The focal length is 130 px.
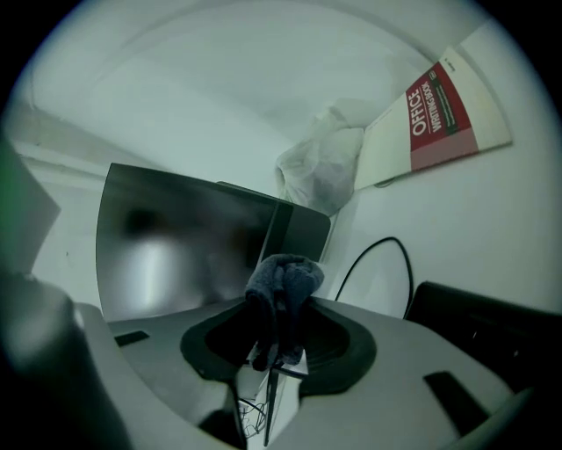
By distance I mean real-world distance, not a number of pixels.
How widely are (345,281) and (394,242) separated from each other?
8.5 cm

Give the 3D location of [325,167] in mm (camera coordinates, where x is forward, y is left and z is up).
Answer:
(225, -82, 112)

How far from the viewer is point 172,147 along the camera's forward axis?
71.4 cm

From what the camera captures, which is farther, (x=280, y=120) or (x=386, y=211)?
(x=280, y=120)

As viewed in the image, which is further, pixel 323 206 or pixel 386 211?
pixel 323 206

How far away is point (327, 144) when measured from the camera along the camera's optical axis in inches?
8.91

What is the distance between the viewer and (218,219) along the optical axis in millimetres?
125

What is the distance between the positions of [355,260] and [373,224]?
2.12 inches

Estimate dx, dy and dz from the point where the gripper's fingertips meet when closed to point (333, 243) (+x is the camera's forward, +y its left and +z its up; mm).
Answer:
(132, -105, 25)

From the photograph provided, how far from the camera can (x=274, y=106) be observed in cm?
25.8

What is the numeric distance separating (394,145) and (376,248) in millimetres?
139

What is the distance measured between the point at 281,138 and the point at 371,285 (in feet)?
1.561

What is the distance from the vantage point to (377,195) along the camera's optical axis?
158 mm

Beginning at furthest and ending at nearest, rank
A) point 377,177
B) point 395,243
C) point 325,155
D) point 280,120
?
1. point 280,120
2. point 325,155
3. point 377,177
4. point 395,243

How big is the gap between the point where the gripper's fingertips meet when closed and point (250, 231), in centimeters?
5.8

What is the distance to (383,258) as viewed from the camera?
0.121m

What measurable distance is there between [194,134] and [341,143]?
671 millimetres

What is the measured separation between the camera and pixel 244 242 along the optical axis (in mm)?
128

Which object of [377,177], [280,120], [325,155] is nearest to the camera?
[377,177]

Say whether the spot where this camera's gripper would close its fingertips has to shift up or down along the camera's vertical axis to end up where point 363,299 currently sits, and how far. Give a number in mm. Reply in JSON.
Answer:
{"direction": "down", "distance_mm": 28}

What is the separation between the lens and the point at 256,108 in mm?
278

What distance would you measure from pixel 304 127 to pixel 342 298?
39.9cm

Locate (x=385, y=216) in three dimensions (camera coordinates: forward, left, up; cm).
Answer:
(13.4, -12.5, 1.4)

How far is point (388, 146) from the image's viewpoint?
0.456ft

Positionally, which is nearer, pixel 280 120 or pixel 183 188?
pixel 183 188

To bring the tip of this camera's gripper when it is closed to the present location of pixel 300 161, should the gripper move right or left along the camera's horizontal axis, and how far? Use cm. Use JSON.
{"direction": "right", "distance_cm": 5.1}

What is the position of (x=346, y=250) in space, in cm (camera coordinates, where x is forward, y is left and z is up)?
(19.1, -10.1, -3.4)
